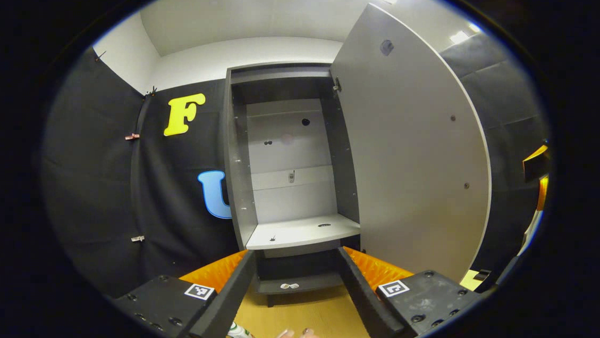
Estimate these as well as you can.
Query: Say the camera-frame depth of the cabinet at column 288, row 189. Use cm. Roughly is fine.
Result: Measured from the camera, the cabinet at column 288, row 189 is 73 cm away.
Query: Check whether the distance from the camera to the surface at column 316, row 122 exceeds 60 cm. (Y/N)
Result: Y.
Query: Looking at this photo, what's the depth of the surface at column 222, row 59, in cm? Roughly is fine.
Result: The distance between the lens and the surface at column 222, row 59 is 99 cm.
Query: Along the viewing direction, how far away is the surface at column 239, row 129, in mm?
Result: The estimated depth of the surface at column 239, row 129 from the camera is 574 mm.
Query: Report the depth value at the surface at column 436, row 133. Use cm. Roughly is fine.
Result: The estimated depth of the surface at column 436, row 133 from the camera is 19 cm.
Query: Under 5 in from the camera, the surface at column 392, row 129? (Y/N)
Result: N.
